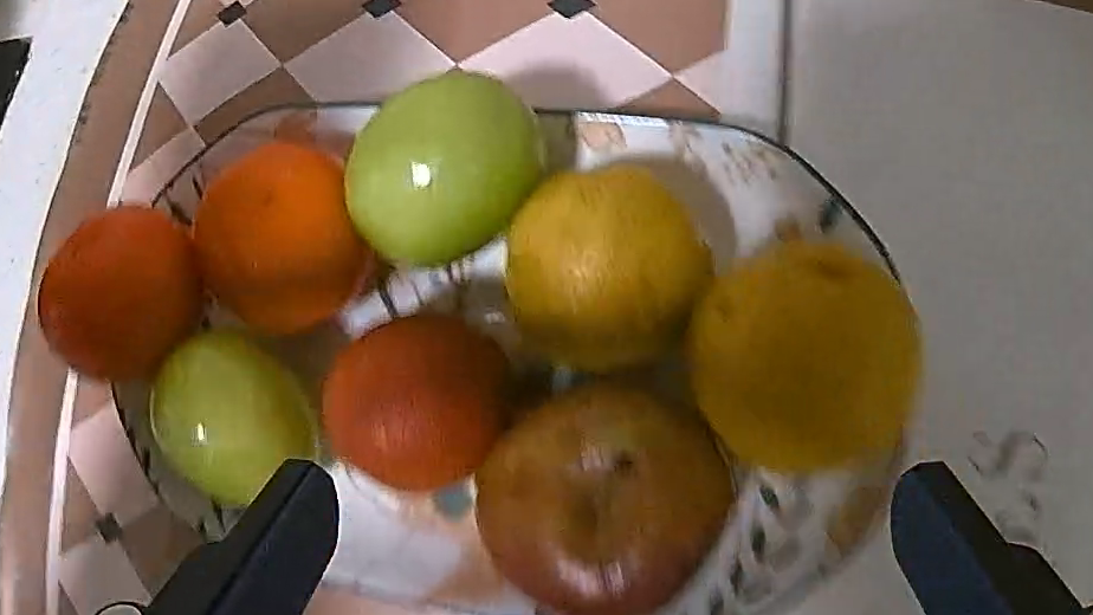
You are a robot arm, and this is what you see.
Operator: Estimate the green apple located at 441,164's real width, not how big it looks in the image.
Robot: 5.8 centimetres
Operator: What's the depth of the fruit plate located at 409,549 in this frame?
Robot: 21.0 centimetres
